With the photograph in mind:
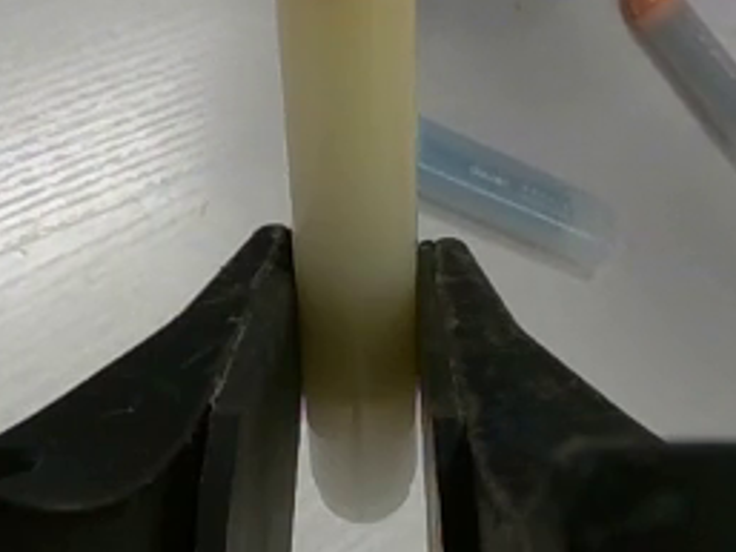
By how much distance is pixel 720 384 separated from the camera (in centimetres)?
37.0

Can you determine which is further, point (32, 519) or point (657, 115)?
point (657, 115)

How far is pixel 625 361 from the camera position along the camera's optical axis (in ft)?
1.17

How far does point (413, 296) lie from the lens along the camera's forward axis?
125mm

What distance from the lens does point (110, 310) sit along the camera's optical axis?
0.29m

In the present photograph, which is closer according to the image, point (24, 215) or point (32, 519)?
point (32, 519)

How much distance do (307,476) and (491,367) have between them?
0.062ft

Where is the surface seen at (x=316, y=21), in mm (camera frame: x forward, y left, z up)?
(105, 5, 24)

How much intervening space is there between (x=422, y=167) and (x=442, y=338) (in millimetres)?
231

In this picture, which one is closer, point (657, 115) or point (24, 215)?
point (24, 215)

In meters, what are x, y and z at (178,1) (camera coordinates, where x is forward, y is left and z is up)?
(0.325, 0.056, 0.081)

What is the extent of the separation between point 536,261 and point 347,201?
0.24m

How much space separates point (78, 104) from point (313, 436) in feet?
0.70

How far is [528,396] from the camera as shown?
0.09 metres

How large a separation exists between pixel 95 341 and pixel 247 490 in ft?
0.73

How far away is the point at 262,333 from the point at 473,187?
238 millimetres

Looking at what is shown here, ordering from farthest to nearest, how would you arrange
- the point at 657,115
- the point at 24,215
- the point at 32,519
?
the point at 657,115 > the point at 24,215 > the point at 32,519

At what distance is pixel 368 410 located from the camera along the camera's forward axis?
0.426ft

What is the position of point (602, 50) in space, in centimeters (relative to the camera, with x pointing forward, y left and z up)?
(39.6, -8.5, 8.2)

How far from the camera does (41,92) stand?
29.8cm

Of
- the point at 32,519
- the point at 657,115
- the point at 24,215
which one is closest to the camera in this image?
the point at 32,519

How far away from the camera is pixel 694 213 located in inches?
15.38

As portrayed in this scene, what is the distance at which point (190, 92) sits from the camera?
12.51 inches
